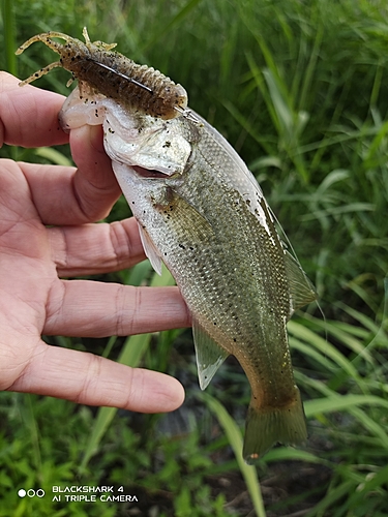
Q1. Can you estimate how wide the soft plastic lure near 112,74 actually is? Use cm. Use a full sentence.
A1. A gripper closing on the soft plastic lure near 112,74 needs an opening of about 1.6 centimeters.

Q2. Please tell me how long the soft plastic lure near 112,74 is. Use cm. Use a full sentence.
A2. Tip to tip, the soft plastic lure near 112,74 measures about 6.1 centimeters.

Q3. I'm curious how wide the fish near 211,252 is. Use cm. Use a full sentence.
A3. A grasp on the fish near 211,252 requires a jaw opening of about 4.9 centimeters.

